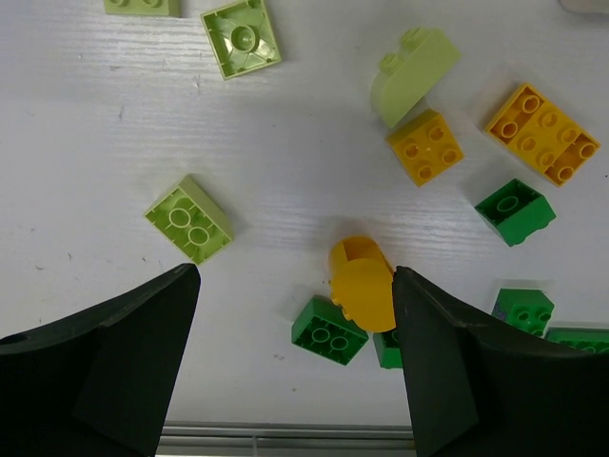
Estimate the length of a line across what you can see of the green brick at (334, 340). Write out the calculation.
Real size ≈ 5.1 cm
Edge pixels: (301, 313), (353, 356)
Size in pixels = √((353 - 301)² + (356 - 313)²) = 67 px
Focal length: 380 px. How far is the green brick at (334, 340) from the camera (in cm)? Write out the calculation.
Distance from the camera = focal length × real size / size in pixels = 380 × 5.1 / 67 = 28.9 cm
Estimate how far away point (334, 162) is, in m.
0.23
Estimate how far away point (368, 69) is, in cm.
21.1
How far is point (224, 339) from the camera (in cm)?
29.7
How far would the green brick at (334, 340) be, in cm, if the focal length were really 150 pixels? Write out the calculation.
Distance from the camera = focal length × real size / size in pixels = 150 × 5.1 / 67 = 11.4 cm
